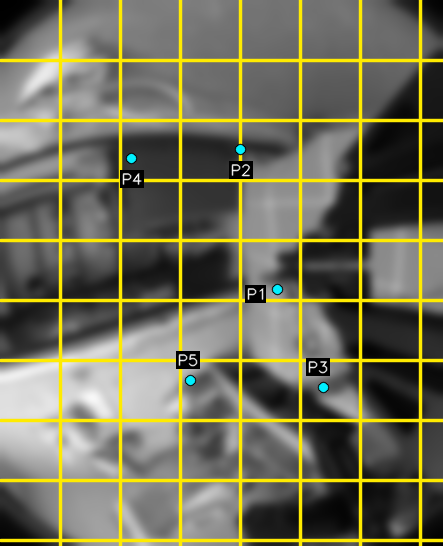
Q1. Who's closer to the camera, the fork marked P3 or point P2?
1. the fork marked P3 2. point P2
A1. 1. the fork marked P3

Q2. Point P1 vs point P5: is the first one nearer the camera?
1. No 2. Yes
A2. 2. Yes

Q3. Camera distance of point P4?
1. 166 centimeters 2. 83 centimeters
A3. 2. 83 centimeters

